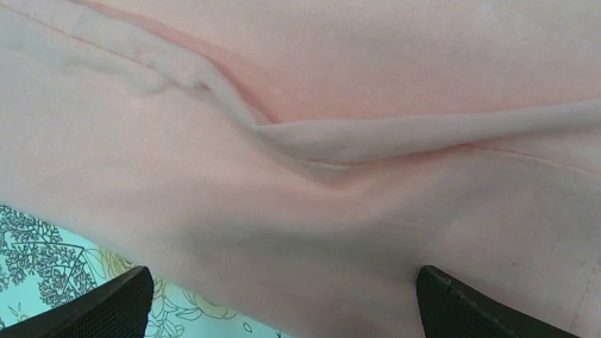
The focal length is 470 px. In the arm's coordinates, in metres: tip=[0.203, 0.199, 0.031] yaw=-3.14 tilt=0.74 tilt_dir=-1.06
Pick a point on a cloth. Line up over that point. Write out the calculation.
Cloth: pixel (286, 173)
Where the gripper would land: (306, 259)
Error right in the image ≈ -0.009 m
Error up in the image ≈ 0.030 m
Image right, in the arm's axes = (cos(yaw), sin(yaw)) = (cos(-3.14), sin(-3.14)) = (-1.000, -0.002)
Image up, in the arm's axes = (-sin(yaw), cos(yaw)) = (0.002, -1.000)
Move = error right × image right + error up × image up = -0.009 × (-1.000, -0.002) + 0.030 × (0.002, -1.000) = (0.009, -0.030) m
Goal = tip + move = (0.203, 0.199) + (0.009, -0.030) = (0.212, 0.169) m
Distance to move = √(0.009² + (-0.030)²) = 0.031 m
Lined up before moving (within 0.02 m)? 0.031 ≥ 0.02, so no
